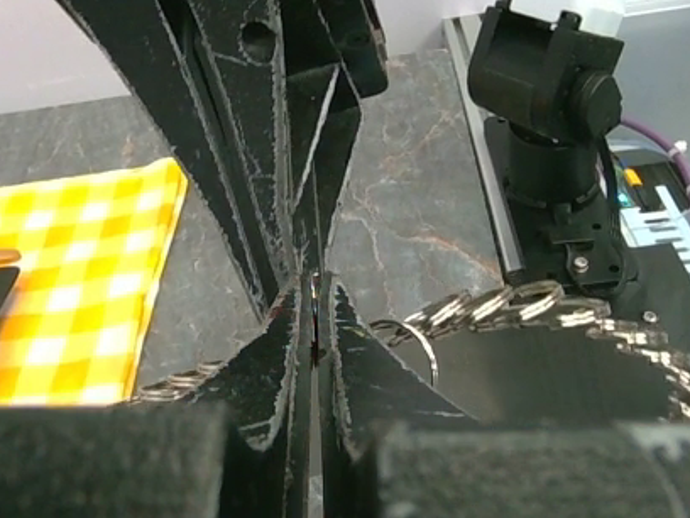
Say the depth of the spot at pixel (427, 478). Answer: ~0.03 m.
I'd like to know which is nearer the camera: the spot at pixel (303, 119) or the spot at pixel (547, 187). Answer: The spot at pixel (303, 119).
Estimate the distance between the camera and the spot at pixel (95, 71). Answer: ~0.76 m.
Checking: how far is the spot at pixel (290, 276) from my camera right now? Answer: ~0.16 m.
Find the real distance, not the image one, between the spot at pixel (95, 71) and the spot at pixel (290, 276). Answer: ~0.70 m.
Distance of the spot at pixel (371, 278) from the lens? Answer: ~0.48 m.
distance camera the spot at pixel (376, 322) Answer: ~0.43 m.
